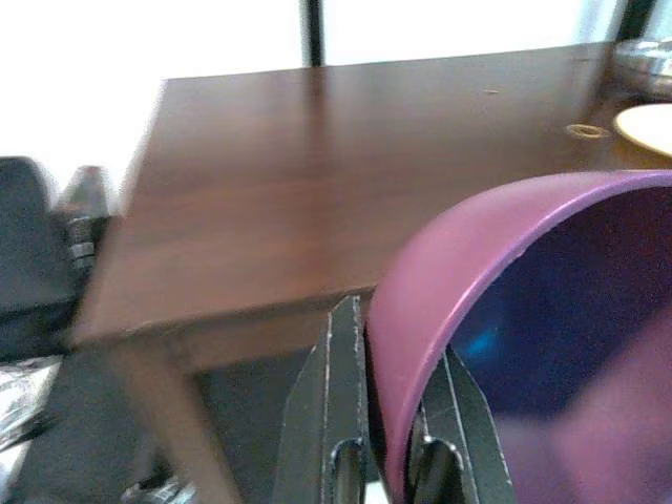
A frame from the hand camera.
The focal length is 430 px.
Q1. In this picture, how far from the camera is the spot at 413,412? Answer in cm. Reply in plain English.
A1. 6.5 cm, roughly.

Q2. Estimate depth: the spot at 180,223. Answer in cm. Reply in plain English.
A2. Somewhere near 39.3 cm.

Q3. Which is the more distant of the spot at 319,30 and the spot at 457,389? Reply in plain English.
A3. My answer is the spot at 319,30.

